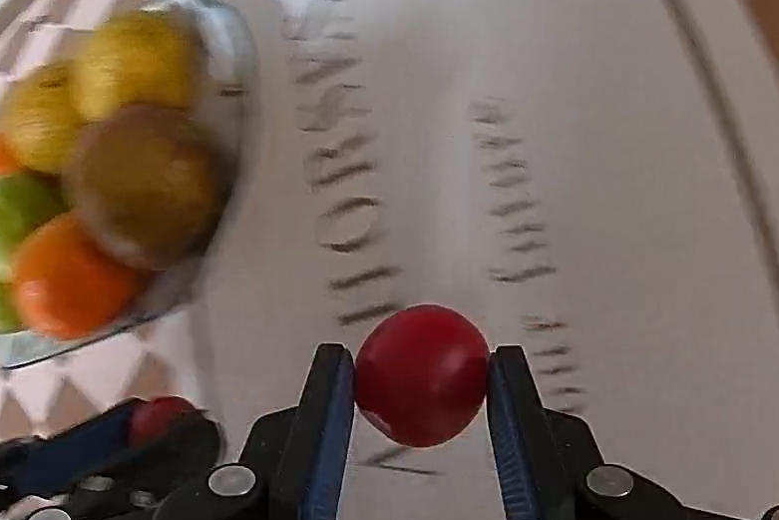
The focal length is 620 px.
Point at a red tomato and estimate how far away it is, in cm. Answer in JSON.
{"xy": [424, 363], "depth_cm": 11.6}
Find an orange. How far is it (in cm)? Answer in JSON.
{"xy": [70, 291], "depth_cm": 21.9}
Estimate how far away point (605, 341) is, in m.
0.181
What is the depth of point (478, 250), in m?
0.206
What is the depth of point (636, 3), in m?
0.195
